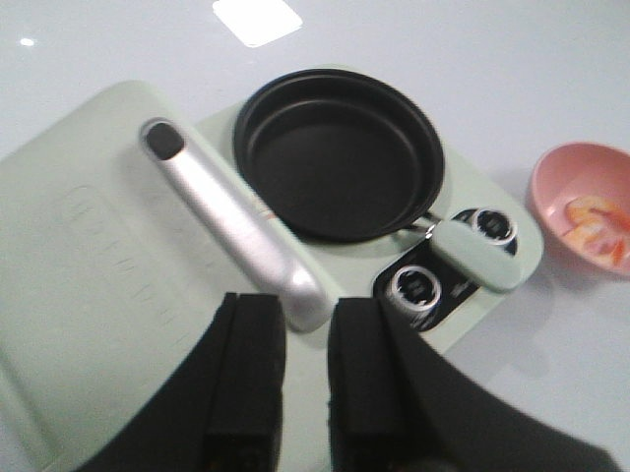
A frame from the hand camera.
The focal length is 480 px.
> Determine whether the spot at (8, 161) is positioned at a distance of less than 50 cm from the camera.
Yes
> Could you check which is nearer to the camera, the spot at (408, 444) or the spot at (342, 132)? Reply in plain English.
Comparing the spot at (408, 444) and the spot at (342, 132), the smaller distance from the camera belongs to the spot at (408, 444).
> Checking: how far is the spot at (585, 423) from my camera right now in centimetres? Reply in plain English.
The distance between the lens and the spot at (585, 423) is 36.6 cm.
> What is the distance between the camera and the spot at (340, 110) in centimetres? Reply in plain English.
The range from the camera to the spot at (340, 110) is 42.3 cm.
